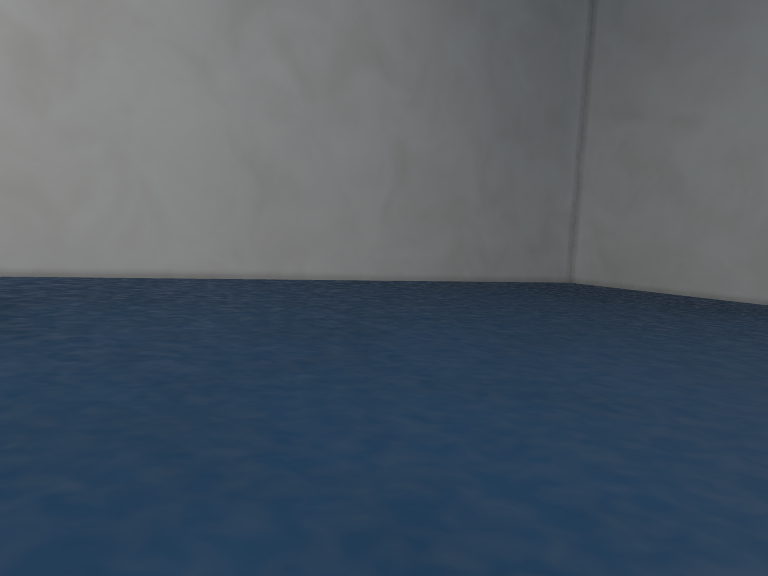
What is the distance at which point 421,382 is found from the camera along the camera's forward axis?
42.37 inches

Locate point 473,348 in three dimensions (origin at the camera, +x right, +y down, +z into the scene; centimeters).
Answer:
(21.0, 14.2, 145.7)

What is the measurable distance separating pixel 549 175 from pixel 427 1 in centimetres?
146.5

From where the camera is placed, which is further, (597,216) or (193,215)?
(597,216)

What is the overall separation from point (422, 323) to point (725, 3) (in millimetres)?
3195

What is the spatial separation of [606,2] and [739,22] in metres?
0.987

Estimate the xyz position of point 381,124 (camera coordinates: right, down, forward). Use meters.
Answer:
(-0.014, -0.912, 3.457)

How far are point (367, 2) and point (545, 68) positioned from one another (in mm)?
1465

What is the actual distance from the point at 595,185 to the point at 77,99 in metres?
3.315

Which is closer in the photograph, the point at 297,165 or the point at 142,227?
the point at 142,227

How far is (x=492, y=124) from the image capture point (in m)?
3.956

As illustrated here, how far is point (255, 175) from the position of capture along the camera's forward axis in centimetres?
305.1

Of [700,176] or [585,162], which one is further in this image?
[585,162]

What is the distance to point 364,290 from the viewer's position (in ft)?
9.330

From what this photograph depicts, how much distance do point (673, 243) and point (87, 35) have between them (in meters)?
3.436

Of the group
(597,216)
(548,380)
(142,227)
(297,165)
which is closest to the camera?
(548,380)

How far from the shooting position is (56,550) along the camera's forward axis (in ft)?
1.511

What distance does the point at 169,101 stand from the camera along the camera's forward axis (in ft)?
9.110

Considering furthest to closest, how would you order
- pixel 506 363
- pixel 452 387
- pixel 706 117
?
pixel 706 117
pixel 506 363
pixel 452 387

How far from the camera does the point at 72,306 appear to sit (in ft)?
5.729

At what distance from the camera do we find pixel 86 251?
2639 mm

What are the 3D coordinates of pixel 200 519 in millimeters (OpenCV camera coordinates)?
(-155, 195, 523)

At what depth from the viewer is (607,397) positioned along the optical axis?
3.443 feet
